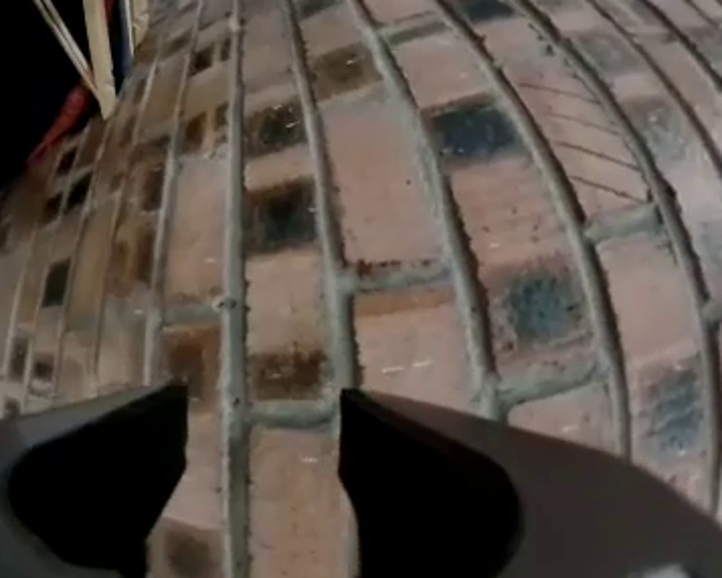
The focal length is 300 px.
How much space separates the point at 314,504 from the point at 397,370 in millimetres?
75

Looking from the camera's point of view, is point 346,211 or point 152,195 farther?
point 152,195

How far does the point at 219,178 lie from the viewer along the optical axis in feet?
0.60

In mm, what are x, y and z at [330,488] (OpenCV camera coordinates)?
(-9, 94, 137)

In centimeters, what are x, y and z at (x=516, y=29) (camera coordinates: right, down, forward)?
(12.3, -17.0, 17.0)

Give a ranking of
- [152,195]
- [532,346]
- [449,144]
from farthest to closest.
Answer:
[152,195] → [449,144] → [532,346]

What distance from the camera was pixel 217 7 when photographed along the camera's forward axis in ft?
0.82

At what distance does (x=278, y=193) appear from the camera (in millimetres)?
174

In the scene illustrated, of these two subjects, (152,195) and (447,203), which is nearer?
(447,203)

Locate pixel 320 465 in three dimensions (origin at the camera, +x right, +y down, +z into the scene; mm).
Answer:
(-15, 84, 139)

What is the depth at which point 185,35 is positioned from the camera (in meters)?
0.25

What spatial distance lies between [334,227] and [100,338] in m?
0.19

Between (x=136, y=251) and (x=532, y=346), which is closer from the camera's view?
(x=532, y=346)

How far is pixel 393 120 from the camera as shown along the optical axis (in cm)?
17.1

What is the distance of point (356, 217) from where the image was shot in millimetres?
162

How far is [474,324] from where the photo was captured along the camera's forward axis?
144mm

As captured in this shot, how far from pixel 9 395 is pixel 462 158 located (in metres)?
0.45

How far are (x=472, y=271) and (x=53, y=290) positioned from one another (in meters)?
0.34

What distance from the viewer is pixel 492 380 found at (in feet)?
0.45

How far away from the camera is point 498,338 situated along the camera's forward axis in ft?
0.46

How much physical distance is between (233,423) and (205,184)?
157 mm

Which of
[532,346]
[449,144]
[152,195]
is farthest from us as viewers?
[152,195]

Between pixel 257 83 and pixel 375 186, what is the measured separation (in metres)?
0.14
